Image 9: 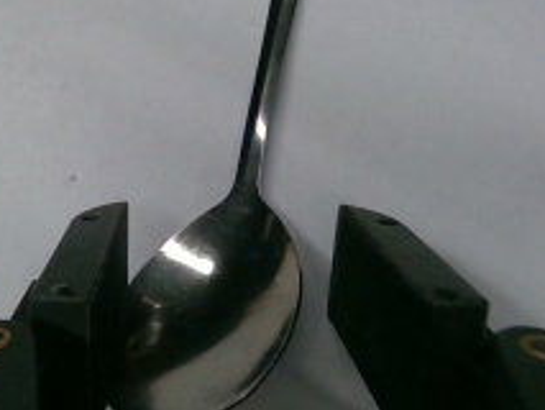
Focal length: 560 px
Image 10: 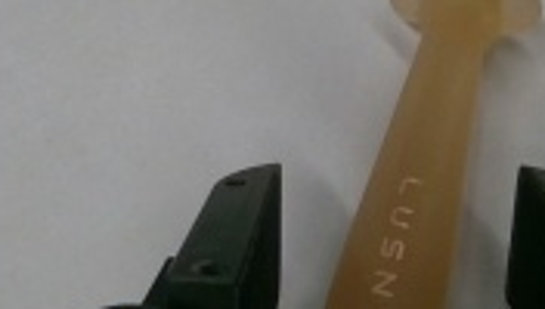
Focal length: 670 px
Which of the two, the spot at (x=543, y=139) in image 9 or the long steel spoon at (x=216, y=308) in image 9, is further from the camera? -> spot at (x=543, y=139) in image 9
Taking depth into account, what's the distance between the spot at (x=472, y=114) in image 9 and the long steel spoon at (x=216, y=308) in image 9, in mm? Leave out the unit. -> 72
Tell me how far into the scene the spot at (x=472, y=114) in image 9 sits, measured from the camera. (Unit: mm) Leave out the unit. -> 128
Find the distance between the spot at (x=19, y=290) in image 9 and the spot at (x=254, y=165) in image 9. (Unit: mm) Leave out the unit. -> 58
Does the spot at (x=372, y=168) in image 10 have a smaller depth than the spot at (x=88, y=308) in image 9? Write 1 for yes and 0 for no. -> 0
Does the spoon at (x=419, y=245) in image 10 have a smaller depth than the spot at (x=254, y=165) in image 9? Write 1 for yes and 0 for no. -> 1
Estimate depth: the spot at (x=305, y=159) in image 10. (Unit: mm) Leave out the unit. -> 122
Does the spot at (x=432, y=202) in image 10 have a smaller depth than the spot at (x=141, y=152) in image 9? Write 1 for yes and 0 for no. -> 1
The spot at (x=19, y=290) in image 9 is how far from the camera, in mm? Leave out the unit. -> 113
